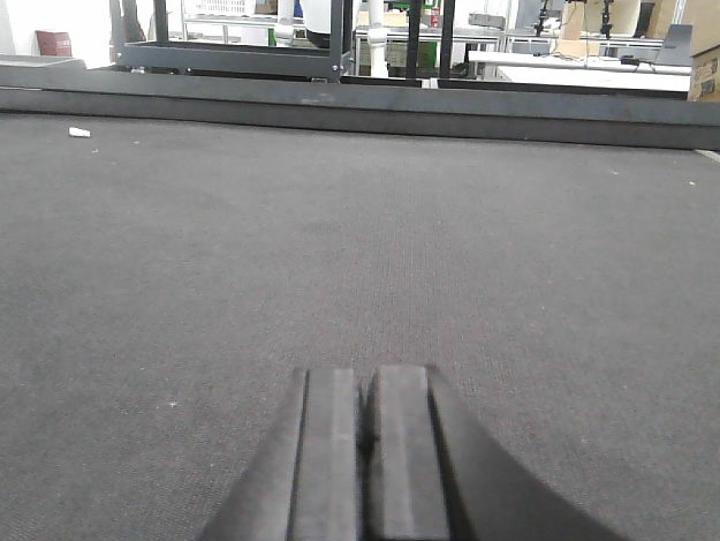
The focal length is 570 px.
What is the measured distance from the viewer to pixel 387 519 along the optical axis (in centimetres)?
7.6

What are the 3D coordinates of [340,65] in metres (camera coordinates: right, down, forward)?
(-0.057, -0.595, 1.635)

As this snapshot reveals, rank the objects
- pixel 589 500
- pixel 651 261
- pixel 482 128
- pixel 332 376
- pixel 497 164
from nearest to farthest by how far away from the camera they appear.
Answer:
pixel 332 376 → pixel 589 500 → pixel 651 261 → pixel 497 164 → pixel 482 128

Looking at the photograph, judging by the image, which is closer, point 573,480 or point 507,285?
point 573,480

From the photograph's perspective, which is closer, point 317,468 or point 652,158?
point 317,468

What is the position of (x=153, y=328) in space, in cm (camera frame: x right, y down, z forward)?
(-14.2, 4.0, 39.6)

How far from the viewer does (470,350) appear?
0.386 meters

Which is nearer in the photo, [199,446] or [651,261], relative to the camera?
[199,446]

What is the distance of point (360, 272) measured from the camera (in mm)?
487

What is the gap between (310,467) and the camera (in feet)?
0.279

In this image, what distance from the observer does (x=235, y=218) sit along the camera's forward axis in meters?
0.593

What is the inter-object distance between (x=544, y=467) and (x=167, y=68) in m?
1.646

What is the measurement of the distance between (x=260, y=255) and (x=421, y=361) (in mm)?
203

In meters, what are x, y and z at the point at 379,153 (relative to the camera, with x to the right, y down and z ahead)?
(0.029, -0.175, 0.851)

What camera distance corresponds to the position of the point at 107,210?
23.55 inches

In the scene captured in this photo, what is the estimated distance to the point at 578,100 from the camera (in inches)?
36.12

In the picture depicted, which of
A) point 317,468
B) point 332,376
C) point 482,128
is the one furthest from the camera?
point 482,128

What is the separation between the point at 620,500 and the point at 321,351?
188 mm

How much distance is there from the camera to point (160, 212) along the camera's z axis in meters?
0.598

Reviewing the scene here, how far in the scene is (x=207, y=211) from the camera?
1.992 ft

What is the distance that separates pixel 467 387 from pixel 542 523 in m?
0.287

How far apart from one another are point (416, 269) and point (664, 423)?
0.229 metres

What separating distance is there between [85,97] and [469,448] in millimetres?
1097
